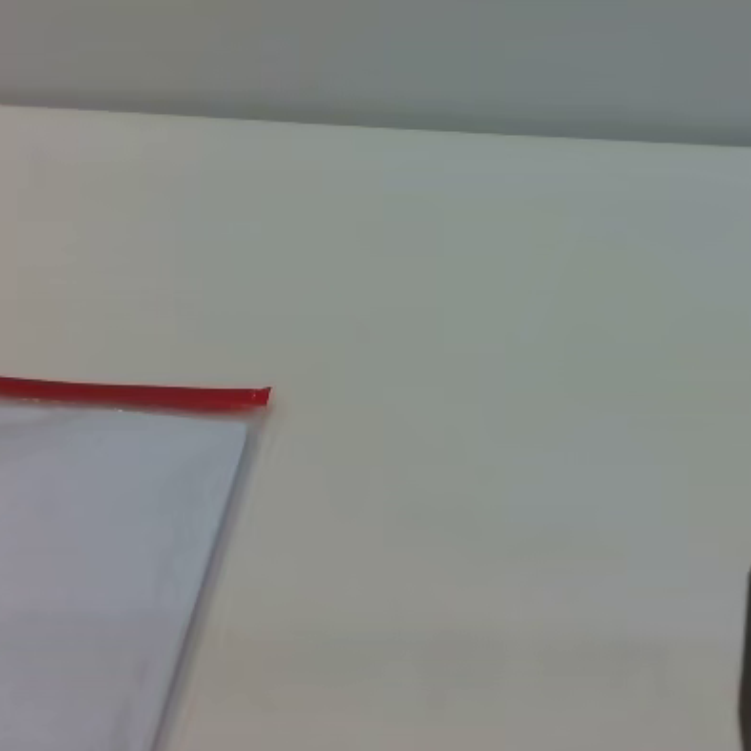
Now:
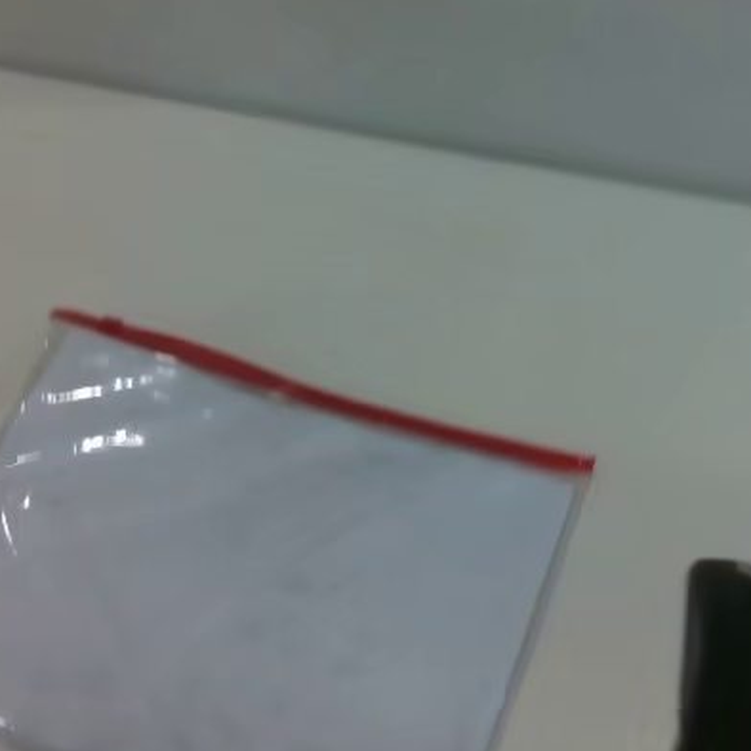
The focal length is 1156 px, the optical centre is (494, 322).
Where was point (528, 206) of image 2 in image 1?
[170, 157]
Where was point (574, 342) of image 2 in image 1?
[236, 280]
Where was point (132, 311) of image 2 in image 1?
out of view
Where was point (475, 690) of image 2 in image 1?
[138, 669]
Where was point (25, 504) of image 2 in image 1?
out of view
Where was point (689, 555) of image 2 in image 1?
[392, 473]
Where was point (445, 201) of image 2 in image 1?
[68, 161]
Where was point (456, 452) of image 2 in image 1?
[98, 411]
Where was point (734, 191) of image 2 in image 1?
[402, 127]
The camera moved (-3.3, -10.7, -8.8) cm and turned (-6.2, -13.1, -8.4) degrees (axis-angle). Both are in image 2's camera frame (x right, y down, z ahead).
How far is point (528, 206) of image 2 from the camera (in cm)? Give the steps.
Match in image 1: (170, 157)
Lens distortion: small
With the camera's turn undone = (170, 157) rotated by (6.2, 13.1, 8.4) degrees = (474, 8)
Disparity in y = 8 - 206 = -198 px
Pixels from centre = 8 - 322 = -314 px
Depth = (focal length × move down - pixels from centre × move ahead) / disparity = (1156 × (-10.7) - (-314) × (-8.8)) / (-198) = (-12369.2 - 2763.2) / (-198) = -15132.4 / (-198) = 76.4 cm
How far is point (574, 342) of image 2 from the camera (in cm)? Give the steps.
Match in image 1: (236, 280)
Lens distortion: small
With the camera's turn undone = (236, 280) rotated by (6.2, 13.1, 8.4) degrees = (520, 138)
Disparity in y = 138 - 342 = -204 px
Pixels from centre = 138 - 322 = -184 px
Depth = (focal length × move down - pixels from centre × move ahead) / disparity = (1156 × (-10.7) - (-184) × (-8.8)) / (-204) = (-12369.2 - 1619.2) / (-204) = -13988.4 / (-204) = 68.6 cm
